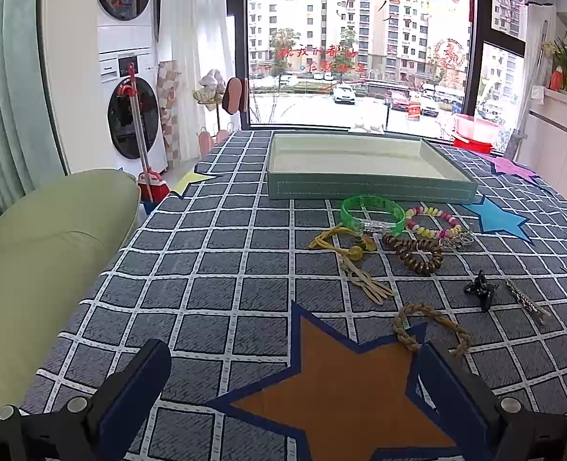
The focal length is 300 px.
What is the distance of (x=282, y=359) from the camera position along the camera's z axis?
0.179 m

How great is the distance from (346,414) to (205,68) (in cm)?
218.2

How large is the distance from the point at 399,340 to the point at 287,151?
39.7cm

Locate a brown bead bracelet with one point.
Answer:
(418, 255)

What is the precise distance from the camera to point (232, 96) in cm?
172.5

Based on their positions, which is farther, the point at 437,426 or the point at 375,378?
the point at 375,378

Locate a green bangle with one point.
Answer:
(370, 214)

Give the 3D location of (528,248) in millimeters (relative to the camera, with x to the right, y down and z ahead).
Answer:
(303, 15, 275)

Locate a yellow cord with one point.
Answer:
(353, 254)

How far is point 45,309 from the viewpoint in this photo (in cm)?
32.5

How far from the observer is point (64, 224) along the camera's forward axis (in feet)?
1.599

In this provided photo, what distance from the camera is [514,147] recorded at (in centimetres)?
169.4

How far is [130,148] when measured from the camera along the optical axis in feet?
4.836

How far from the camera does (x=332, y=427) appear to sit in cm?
13.7

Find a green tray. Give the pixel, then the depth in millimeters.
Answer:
[367,183], 347 millimeters

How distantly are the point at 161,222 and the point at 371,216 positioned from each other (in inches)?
9.59

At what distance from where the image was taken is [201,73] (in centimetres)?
181.7

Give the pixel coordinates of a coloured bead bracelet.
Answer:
(432, 221)

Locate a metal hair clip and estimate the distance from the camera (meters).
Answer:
(526, 299), 0.203 meters

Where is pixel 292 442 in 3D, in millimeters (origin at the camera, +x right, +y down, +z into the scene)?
(4, 113, 130)

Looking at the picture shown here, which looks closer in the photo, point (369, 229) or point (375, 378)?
point (375, 378)

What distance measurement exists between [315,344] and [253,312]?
0.053 meters

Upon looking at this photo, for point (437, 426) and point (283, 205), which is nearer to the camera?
point (437, 426)
